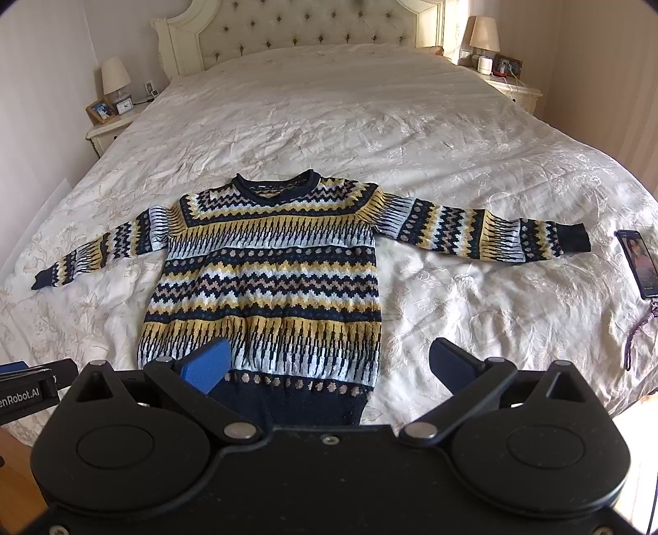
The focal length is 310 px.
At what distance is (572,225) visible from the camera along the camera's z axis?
45.0cm

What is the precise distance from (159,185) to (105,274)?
0.299 m

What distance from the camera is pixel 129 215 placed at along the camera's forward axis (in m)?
0.615

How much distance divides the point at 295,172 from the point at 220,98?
0.788 m

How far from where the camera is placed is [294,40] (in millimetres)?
1417

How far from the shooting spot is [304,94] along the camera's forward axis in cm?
105.7

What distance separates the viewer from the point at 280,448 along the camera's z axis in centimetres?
5.2

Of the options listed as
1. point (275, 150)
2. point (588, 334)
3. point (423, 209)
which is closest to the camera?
point (588, 334)

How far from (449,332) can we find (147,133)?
1209 mm

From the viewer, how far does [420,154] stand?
713mm

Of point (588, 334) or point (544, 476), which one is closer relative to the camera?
point (544, 476)

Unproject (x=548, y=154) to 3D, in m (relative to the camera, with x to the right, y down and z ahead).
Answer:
(0.528, -0.280, 0.574)

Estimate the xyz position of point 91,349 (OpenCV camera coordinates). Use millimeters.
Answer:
(-410, 137, 382)

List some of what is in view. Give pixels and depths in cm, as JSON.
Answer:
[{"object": "cream bedspread", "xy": [411, 136], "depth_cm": 78.3}]

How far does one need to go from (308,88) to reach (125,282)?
102.1 cm

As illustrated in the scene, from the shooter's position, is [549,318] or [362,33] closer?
[549,318]

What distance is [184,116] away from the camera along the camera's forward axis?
103.1 centimetres

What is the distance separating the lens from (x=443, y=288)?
0.451 metres
